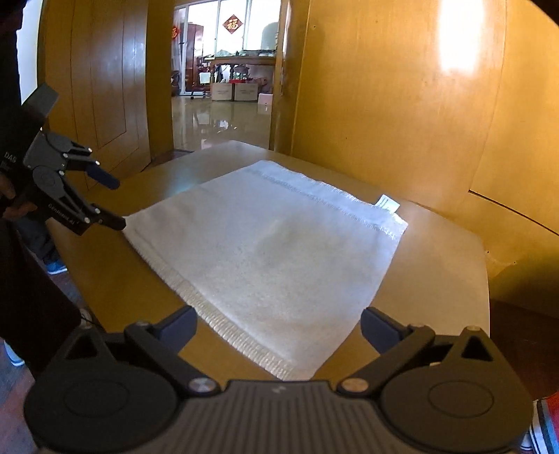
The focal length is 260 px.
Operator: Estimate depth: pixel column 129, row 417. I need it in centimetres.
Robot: Pixel column 129, row 417 sits about 3.9 cm away.
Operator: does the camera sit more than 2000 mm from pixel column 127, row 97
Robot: no
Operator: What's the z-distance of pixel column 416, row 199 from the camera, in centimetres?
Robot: The depth is 51.4 cm.
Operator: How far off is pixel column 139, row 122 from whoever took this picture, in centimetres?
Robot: I'd say 109.3 cm.
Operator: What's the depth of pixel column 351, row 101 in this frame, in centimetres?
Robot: Depth: 47.9 cm.
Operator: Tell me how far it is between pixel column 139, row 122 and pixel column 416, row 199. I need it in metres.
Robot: It comes to 1.299 m.
